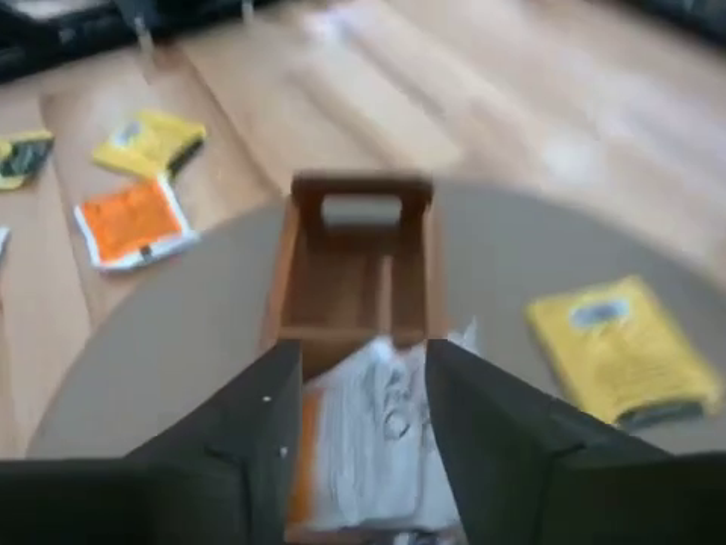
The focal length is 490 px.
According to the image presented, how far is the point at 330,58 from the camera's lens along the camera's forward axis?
440 mm

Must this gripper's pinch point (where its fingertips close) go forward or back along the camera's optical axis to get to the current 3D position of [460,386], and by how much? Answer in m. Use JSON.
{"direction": "back", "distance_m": 0.022}

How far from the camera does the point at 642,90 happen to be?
0.397 m

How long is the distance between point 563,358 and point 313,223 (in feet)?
0.463

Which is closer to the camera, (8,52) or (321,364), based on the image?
(321,364)

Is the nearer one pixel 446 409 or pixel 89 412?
pixel 446 409

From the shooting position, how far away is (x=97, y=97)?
410 millimetres

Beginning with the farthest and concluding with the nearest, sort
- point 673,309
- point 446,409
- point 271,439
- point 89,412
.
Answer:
point 673,309 > point 89,412 > point 446,409 > point 271,439

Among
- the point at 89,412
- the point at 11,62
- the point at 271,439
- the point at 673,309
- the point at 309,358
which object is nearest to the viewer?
the point at 271,439

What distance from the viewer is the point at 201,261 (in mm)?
291

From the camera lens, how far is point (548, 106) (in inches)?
15.21

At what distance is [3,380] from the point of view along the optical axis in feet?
0.798

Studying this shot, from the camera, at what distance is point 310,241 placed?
0.878 ft

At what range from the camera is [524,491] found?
0.223 ft

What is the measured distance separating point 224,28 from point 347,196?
13.22 inches

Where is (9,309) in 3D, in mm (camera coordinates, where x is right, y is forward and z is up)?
(-209, 272, -22)

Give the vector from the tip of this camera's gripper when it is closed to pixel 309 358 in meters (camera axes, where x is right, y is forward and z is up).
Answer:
(-0.024, 0.096, -0.017)

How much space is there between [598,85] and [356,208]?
0.261 meters

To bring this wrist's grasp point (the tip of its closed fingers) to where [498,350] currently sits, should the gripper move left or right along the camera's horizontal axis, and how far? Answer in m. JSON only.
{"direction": "right", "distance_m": 0.066}

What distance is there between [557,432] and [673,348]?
0.218m

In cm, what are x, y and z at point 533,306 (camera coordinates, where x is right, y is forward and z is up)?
(8.9, 26.5, -1.8)

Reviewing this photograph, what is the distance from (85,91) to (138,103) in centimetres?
6.0

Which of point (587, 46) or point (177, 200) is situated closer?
point (177, 200)

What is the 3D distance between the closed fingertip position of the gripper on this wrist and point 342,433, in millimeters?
73

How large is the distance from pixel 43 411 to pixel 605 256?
0.314m

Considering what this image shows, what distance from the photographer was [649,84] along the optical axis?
0.403 m

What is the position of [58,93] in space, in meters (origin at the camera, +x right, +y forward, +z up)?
(-0.272, 0.415, 0.160)
